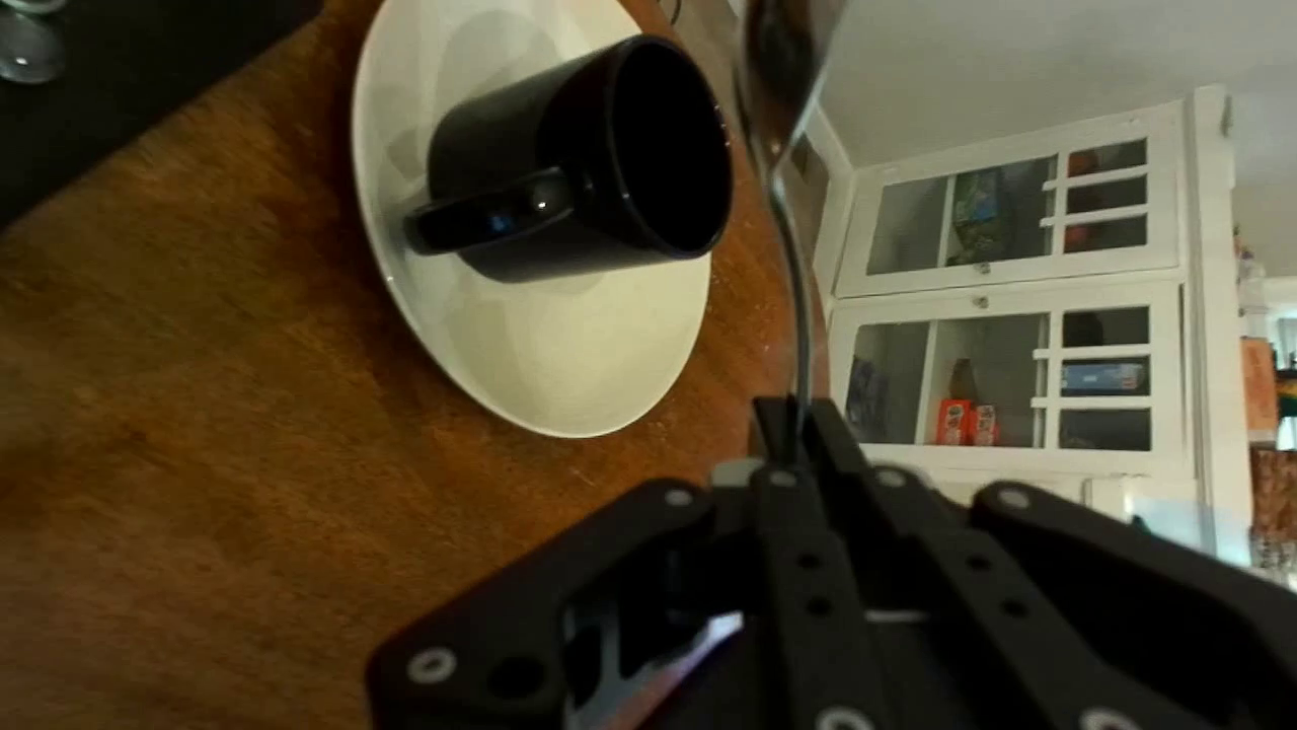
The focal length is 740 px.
Operator: Which side of the image centre has room free of the black curved tray @ column 121, row 90, right or left?
Robot: right
Operator: Suppose two copies of the black curved tray @ column 121, row 90 slid sideways at the same speed in opposite directions. Which way, right or left, is the one that exits the photo last going?
Robot: right
